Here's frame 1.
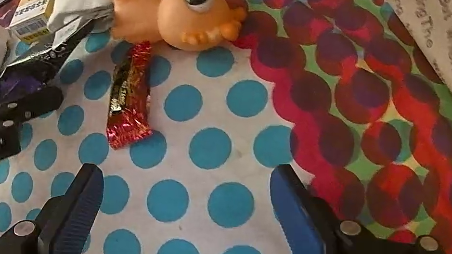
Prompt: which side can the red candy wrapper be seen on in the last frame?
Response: Left

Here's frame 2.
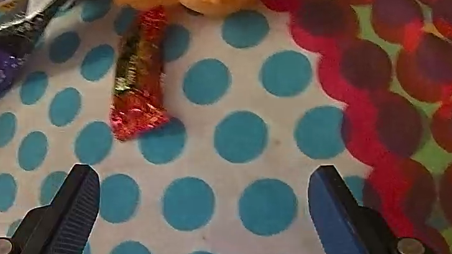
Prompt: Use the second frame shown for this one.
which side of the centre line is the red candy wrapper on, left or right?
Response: Left

